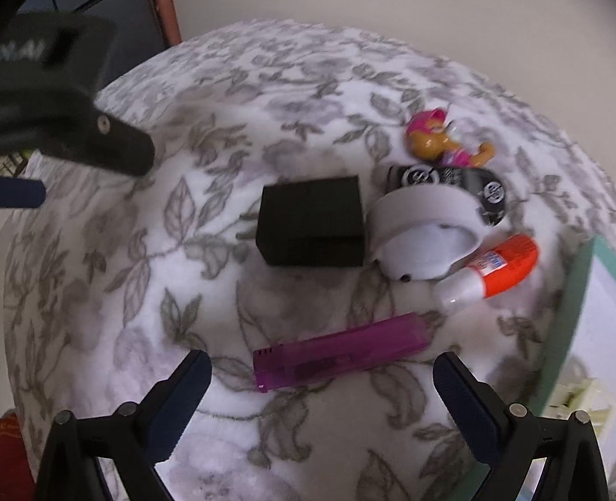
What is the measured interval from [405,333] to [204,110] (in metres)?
0.28

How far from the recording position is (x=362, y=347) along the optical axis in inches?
4.35

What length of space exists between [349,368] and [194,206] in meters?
0.14

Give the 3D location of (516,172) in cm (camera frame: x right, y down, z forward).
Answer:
(17.5, -7.1, 17.1)

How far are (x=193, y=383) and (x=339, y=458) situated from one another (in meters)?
0.07

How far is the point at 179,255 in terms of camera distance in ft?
0.51

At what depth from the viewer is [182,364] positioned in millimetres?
88

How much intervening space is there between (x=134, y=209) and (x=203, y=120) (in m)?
0.11

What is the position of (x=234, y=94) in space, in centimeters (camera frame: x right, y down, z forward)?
(-8.2, -17.4, 25.3)

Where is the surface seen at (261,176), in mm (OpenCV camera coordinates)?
(-32, -52, 180)

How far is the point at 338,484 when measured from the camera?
87mm

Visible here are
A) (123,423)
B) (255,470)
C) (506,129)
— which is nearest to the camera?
(123,423)

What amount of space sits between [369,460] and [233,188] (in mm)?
180

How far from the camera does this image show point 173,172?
194 millimetres

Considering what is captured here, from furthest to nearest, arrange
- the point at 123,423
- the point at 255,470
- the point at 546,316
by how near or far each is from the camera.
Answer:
the point at 546,316
the point at 255,470
the point at 123,423

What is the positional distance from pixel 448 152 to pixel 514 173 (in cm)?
8.8

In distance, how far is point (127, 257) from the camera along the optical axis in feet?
0.52

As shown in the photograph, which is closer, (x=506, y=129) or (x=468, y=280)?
(x=468, y=280)

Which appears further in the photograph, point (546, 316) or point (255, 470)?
point (546, 316)

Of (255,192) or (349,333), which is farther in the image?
(255,192)

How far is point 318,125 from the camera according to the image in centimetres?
20.6

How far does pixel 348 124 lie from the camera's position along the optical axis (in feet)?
0.67

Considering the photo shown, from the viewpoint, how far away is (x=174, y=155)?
0.21 m
